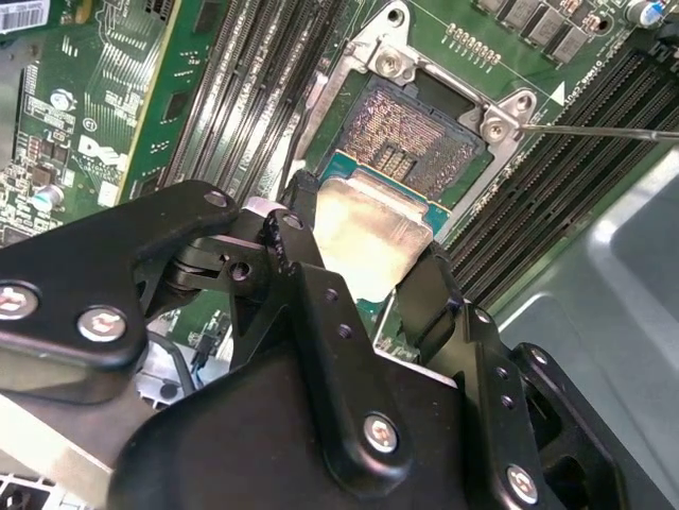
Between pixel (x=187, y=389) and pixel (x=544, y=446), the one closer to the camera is pixel (x=544, y=446).
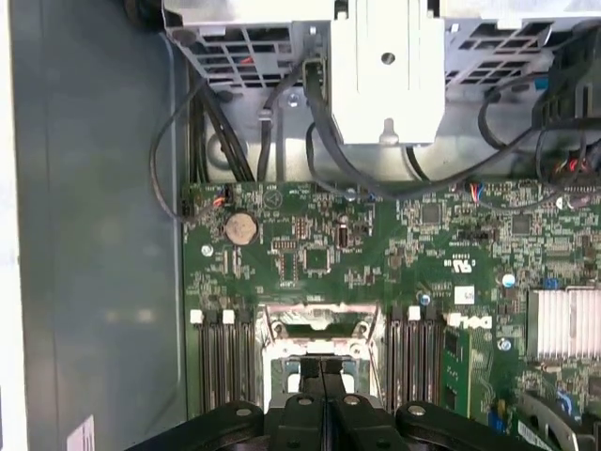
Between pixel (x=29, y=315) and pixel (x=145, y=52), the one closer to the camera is pixel (x=29, y=315).
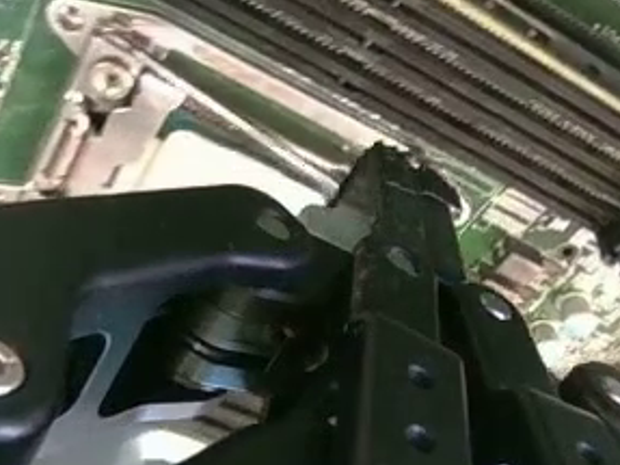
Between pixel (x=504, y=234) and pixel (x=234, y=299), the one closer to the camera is pixel (x=234, y=299).
